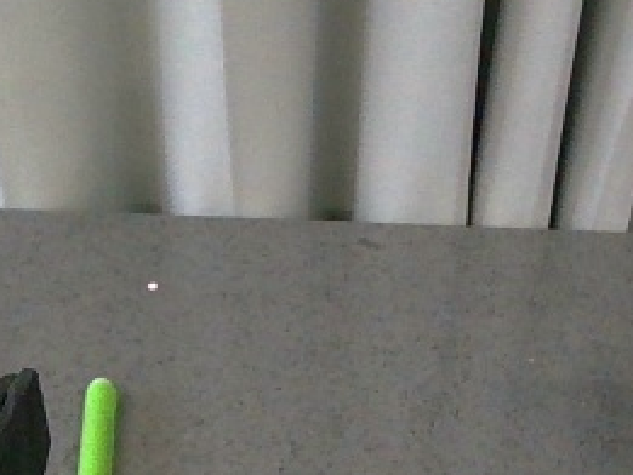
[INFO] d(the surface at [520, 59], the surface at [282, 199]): 7.4 in
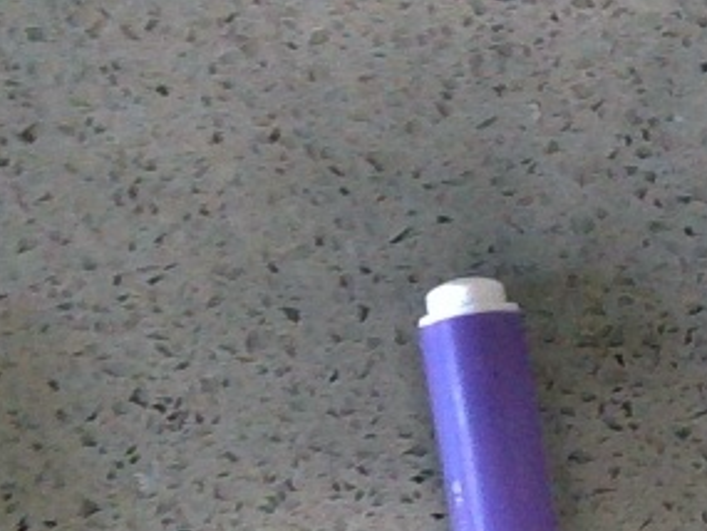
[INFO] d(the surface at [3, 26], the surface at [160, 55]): 1.0 in
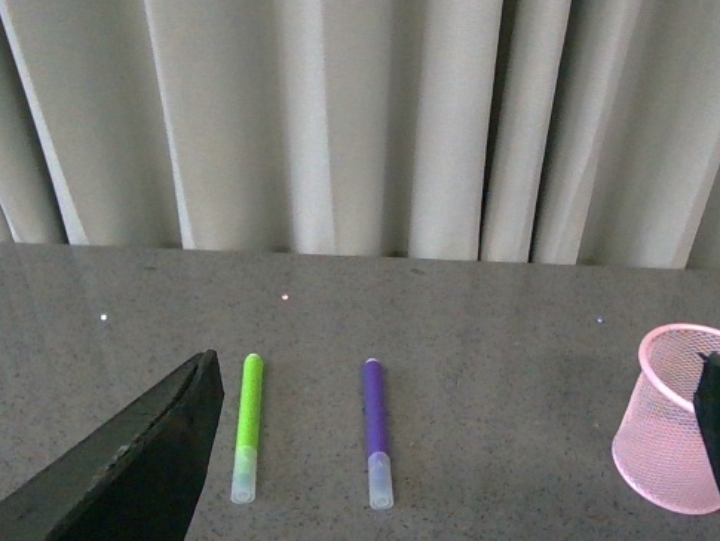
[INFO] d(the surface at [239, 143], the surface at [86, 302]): 8.5 in
